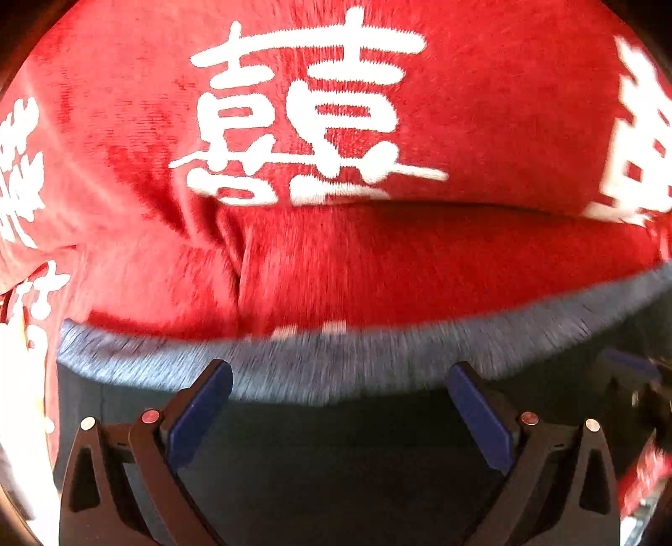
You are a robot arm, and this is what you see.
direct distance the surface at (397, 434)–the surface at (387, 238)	4.9 inches.
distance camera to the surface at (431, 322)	5.9 inches.
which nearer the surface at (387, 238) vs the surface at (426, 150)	The surface at (426, 150).
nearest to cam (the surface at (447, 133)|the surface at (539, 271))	The surface at (447, 133).
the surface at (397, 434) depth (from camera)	4.5 inches.
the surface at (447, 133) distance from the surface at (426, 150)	0.7 inches.
